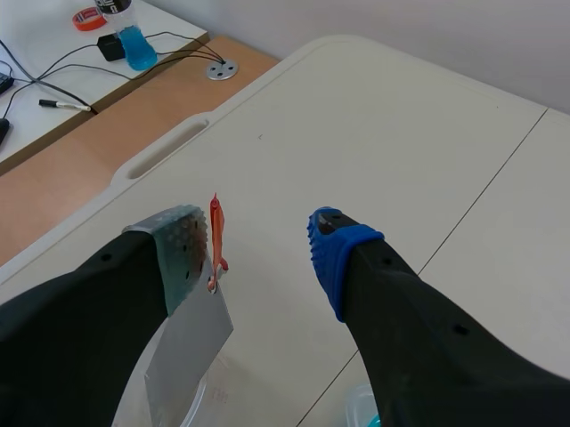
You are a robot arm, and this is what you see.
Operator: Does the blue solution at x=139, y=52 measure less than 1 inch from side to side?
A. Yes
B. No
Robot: B
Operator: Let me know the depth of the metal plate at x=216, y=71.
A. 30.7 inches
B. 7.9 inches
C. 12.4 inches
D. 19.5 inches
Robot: A
